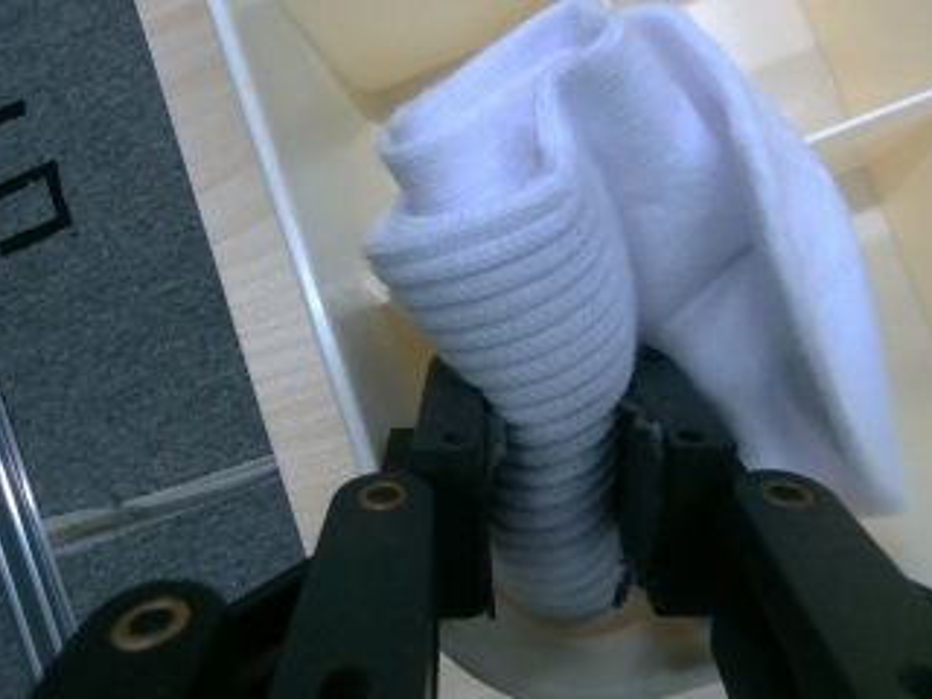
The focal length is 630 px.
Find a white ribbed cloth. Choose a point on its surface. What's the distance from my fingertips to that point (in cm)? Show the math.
Where the fingertips would meet: pixel (548, 392), depth ≈ 11.4 cm
White ribbed cloth: pixel (607, 307), depth ≈ 8.5 cm
Ahead = object depth - fingertip depth = 8.5 - 11.4 = -2.9 cm
Right of the fingertips ≈ 0.5 cm
Down from the fingertips ≈ -1.3 cm
Total distance = sqrt(ahead^2 + right^2 + down^2) = sqrt((-2.9)^2 + 0.5^2 + (-1.3)^2) = 3.2 cm
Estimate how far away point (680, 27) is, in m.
0.081
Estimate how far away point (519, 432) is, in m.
0.088
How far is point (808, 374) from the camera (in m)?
0.084
